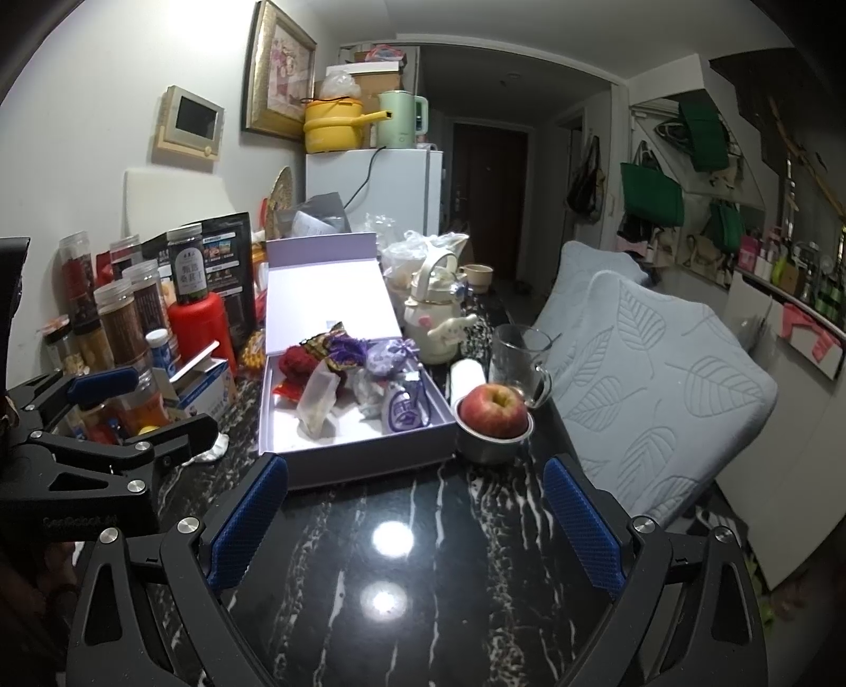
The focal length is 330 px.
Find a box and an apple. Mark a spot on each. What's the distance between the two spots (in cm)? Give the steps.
Box: at (201, 387), depth ≈ 37.3 cm
Apple: at (495, 411), depth ≈ 34.0 cm
Offset across the image ≈ 37.7 cm
Depth offset = 37.3 - 34.0 = 3.3 cm
Distance = √(offset across the image² + depth offset²) = √(37.7² + 3.3²) = 37.8 cm
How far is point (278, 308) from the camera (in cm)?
52.9
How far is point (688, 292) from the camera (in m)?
1.653
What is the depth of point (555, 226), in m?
2.922
